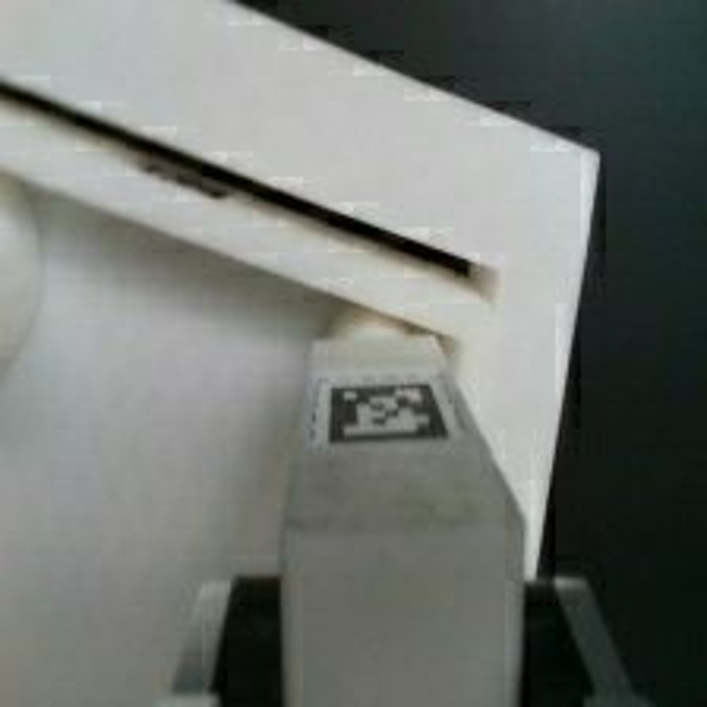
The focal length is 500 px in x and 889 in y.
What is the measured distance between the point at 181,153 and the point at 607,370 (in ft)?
0.427

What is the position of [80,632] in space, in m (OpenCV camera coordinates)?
(-0.090, 0.052, 0.162)

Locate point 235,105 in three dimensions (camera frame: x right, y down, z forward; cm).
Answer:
(-2.9, -3.2, 11.9)

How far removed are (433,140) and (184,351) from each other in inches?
3.27

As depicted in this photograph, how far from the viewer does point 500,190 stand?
12.2 cm

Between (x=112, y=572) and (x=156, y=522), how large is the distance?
0.018 m

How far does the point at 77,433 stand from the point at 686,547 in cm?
19.5

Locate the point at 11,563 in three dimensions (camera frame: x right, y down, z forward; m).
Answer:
(-0.111, 0.039, 0.159)

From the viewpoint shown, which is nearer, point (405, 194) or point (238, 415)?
point (405, 194)

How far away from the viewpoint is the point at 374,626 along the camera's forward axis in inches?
2.54

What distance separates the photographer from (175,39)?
0.382 feet

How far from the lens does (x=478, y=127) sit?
0.120m

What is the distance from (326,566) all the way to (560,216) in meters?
0.087

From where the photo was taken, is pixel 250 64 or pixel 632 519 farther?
pixel 632 519

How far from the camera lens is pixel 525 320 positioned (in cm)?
12.5

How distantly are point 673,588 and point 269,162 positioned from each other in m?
0.149

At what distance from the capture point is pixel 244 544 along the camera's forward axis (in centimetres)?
15.9

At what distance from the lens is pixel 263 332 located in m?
0.152

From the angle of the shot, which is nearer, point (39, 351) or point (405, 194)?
point (405, 194)

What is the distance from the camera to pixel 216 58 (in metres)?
0.117

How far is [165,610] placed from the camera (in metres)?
0.161
